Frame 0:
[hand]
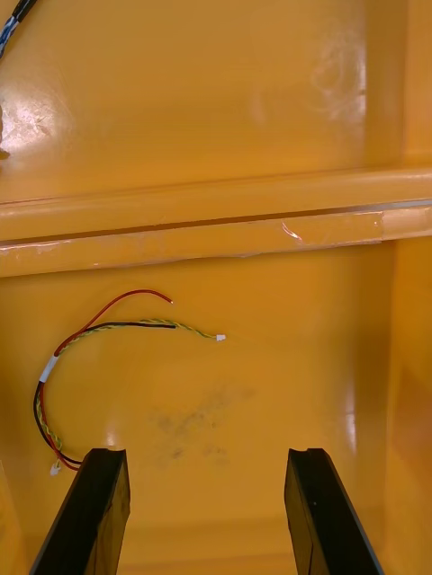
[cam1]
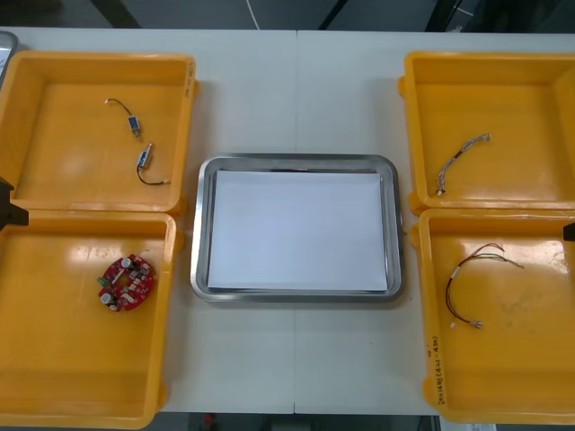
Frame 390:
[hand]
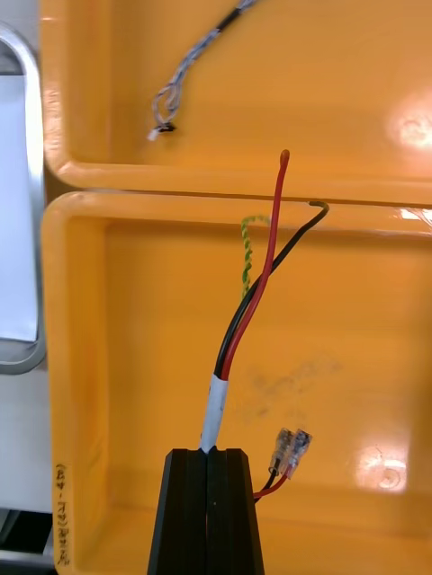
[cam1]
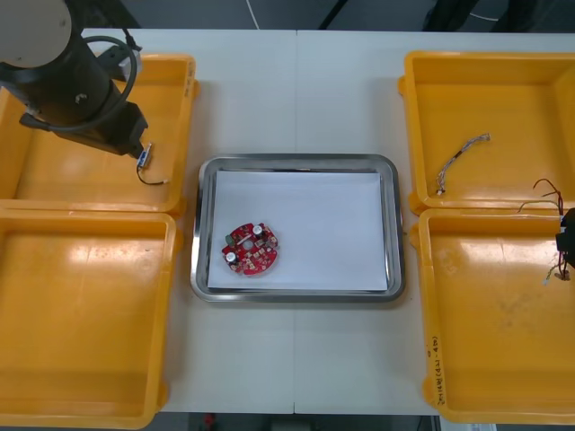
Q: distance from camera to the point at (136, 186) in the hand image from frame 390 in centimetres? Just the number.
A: 21.7
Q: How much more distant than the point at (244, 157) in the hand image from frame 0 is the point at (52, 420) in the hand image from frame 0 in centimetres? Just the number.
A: 4.3
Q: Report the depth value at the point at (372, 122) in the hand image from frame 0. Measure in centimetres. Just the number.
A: 21.8
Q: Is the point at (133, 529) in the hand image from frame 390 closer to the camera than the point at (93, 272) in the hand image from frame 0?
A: No.
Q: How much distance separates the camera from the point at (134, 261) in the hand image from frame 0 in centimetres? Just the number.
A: 17.1
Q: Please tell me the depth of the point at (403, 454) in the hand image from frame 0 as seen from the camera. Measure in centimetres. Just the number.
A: 26.0
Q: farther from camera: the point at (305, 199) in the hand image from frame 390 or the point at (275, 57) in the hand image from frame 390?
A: point at (275, 57) in the hand image from frame 390
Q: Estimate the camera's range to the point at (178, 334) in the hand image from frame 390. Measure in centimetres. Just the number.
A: 30.0
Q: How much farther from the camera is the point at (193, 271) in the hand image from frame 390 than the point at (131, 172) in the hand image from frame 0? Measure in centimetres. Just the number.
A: 6.8
